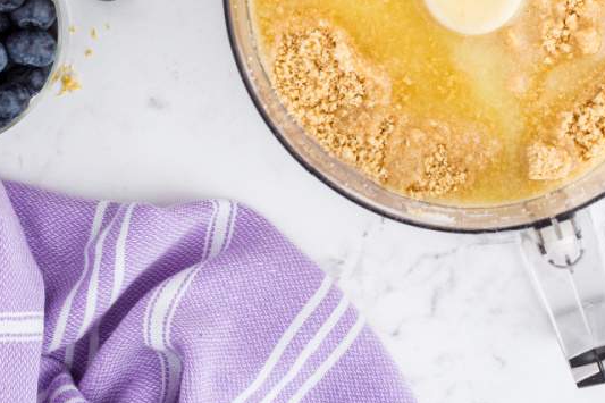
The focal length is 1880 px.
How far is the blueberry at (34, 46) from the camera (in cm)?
72.3
